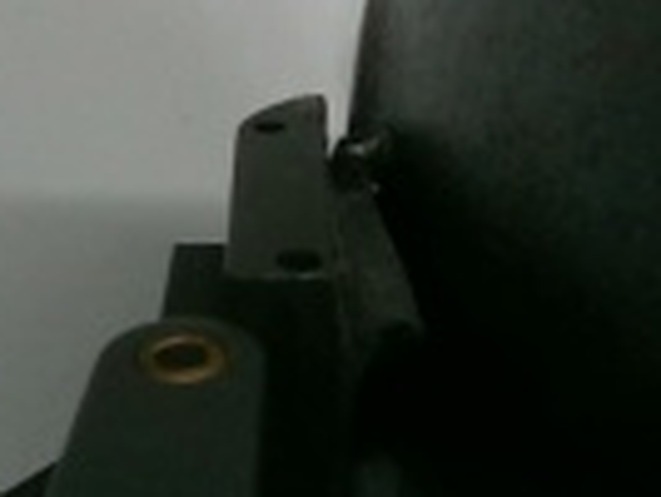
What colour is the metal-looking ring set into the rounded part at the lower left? Gold or brass
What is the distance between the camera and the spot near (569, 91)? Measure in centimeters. 7.5 centimeters
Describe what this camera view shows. The view is dim and blurry, with dark mechanical parts in the lower left and middle, including a rounded piece with a ring-lined hole and an upright piece with two holes. A large dark surface fills the right side, and a plain pale grey area is in the background at the left.
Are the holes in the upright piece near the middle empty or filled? They look dark and empty, though the image is too blurry to be certain.
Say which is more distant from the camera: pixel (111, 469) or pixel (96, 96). Pixel (96, 96)
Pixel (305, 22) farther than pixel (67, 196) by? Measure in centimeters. 6.3 centimeters
